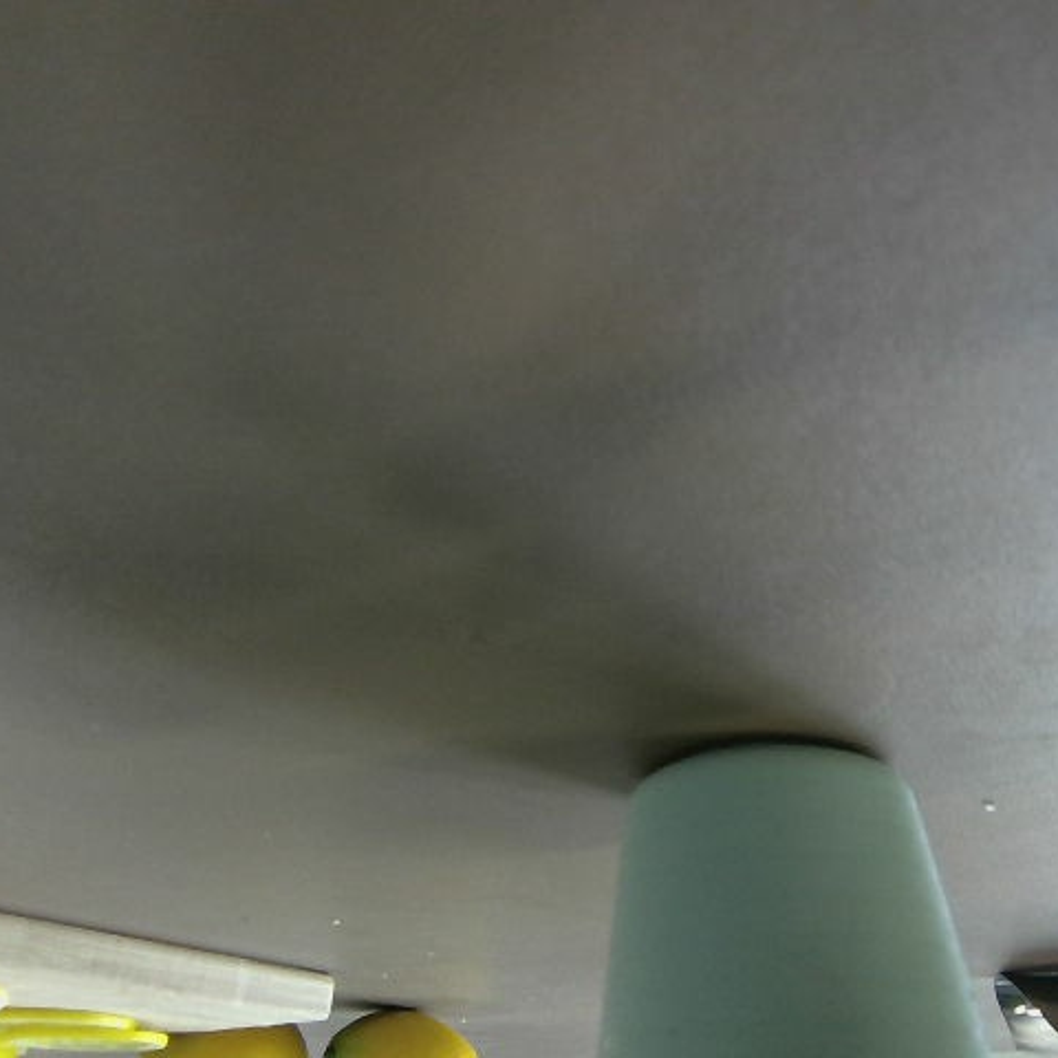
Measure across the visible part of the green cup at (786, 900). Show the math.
Real span ≈ 5.6 cm
Edge pixels: (616, 900), (946, 900)
Apparent span = 946 − 616 = 330 px
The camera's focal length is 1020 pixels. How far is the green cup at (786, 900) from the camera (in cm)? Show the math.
Distance from the camera = focal length × real span ÷ apparent span = 1020 × 5.6 ÷ 330 = 17.3 cm
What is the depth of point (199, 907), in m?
0.305
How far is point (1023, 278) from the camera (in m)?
0.090
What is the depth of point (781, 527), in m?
0.125
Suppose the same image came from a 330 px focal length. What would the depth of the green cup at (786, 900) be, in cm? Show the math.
Distance from the camera = focal length × real span ÷ apparent span = 330 × 5.6 ÷ 330 = 5.6 cm
